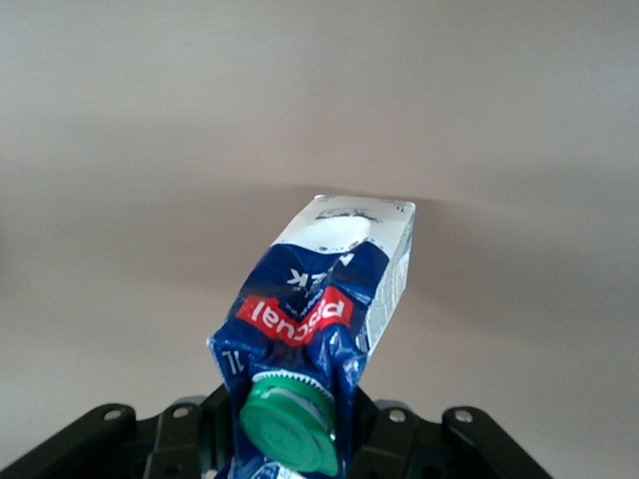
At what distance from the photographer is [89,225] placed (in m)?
0.425

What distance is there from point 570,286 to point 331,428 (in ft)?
1.052

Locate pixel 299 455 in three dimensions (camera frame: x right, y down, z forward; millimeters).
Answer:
(-7, 69, 124)

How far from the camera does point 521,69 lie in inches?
11.80

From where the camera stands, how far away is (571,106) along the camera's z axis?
0.990 ft

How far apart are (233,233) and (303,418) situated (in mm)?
297

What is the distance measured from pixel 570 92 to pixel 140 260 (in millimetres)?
440

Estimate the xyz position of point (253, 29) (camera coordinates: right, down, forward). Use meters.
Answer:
(-0.058, -0.180, 0.326)

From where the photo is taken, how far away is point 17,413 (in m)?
0.562

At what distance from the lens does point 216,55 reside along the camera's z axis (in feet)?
1.110

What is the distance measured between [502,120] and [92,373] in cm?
56.1

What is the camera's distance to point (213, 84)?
0.348 meters

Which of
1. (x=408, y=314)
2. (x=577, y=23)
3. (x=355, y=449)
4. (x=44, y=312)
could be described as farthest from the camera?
(x=44, y=312)

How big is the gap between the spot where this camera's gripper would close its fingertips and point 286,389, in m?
0.043

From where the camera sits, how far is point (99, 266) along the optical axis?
0.442m

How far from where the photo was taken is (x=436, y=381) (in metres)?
0.411

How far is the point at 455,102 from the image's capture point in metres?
0.316

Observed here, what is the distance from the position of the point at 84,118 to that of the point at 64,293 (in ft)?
0.720

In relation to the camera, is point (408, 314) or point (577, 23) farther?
point (408, 314)

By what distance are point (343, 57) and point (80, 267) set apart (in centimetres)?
37.5

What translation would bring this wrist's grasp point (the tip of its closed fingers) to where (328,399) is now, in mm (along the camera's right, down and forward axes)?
(13, -8, -38)

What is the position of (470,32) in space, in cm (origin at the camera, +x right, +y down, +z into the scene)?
(11.6, -16.2, 29.8)

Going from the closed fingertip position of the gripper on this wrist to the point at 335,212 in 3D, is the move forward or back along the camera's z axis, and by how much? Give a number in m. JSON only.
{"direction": "forward", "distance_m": 0.075}

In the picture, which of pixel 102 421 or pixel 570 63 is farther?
pixel 570 63

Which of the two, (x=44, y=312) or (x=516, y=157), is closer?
(x=516, y=157)

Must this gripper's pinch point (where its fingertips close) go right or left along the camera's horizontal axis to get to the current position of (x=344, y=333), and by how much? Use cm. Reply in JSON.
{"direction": "right", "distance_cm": 1.8}

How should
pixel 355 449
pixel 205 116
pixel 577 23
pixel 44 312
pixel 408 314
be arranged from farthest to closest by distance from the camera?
pixel 44 312
pixel 408 314
pixel 205 116
pixel 577 23
pixel 355 449
